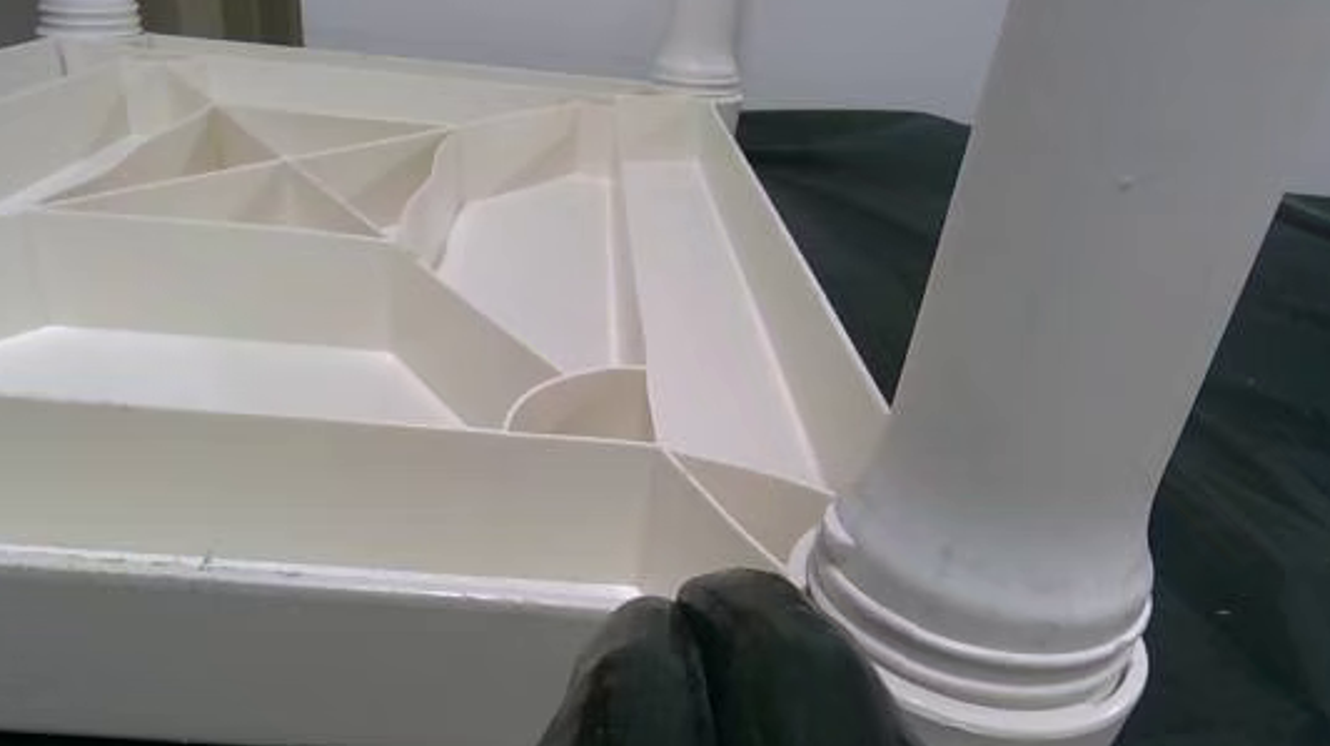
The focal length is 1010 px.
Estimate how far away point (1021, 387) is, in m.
0.13
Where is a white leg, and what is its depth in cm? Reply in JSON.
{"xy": [1164, 61], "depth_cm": 10.6}
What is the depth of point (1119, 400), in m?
0.12
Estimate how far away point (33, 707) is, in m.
0.15
